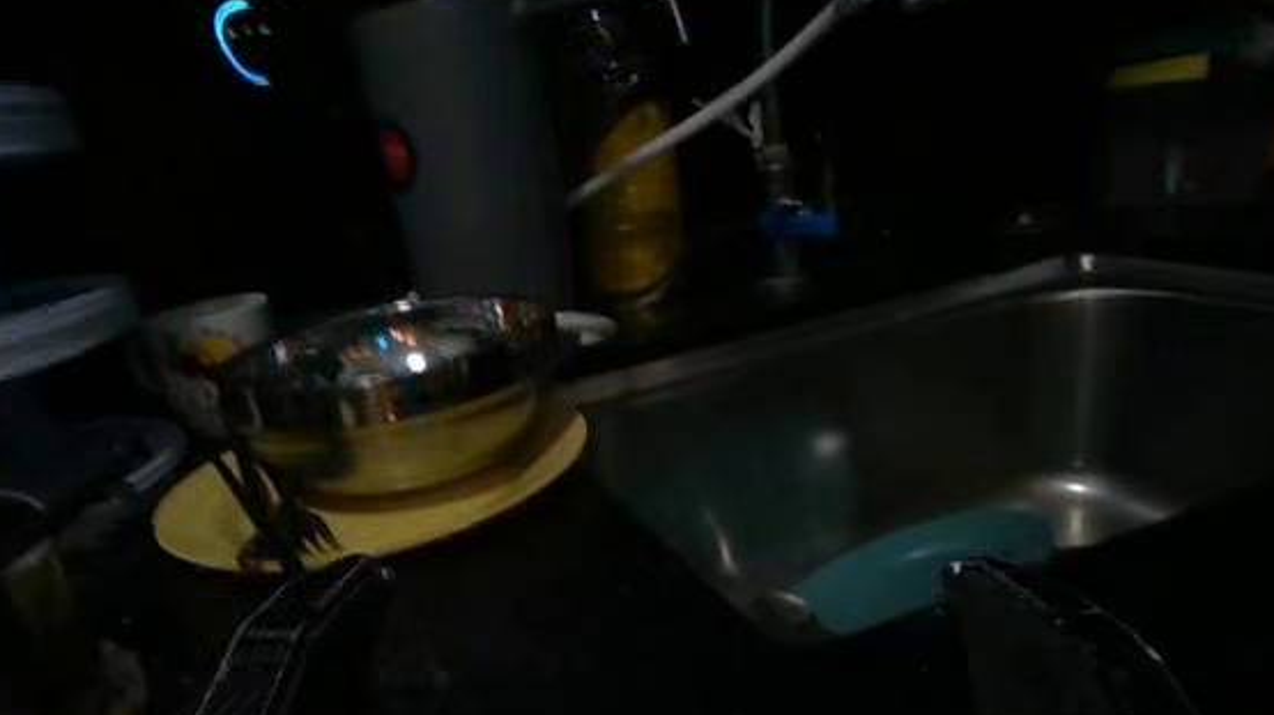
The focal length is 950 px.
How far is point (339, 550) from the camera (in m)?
0.408
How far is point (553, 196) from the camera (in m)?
0.620
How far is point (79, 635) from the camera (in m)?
0.307
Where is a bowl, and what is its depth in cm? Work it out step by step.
Position in the image: (408, 394)
Edge pixels: (250, 439), (551, 355)
Size in pixels = sqrt((551 - 250)^2 + (439 - 355)^2) = 313 px
Real size: about 14.4 cm
Depth = focal length * real size / size in pixels = 950 * 14.4 / 313 = 43.7 cm
